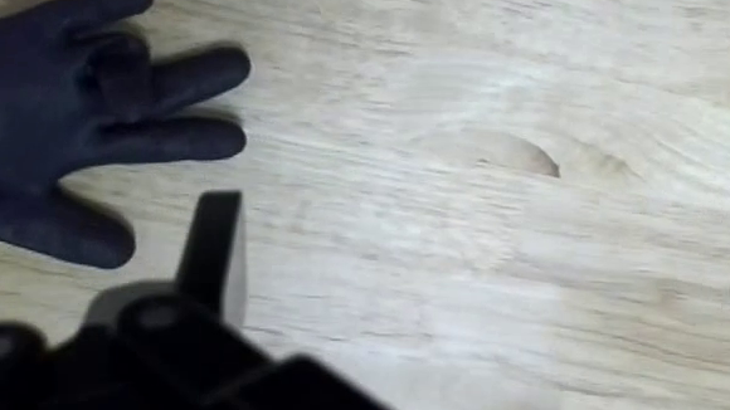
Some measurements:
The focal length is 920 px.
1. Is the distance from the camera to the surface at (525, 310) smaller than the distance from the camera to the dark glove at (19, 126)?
No.
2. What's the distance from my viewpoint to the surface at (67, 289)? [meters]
Around 0.433 meters.
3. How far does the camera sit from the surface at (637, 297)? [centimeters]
Around 46.0 centimeters.
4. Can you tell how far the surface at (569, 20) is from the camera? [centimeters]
Around 42.3 centimeters.
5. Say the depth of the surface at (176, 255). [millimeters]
Around 433 millimeters.
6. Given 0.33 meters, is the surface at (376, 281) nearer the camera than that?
No.
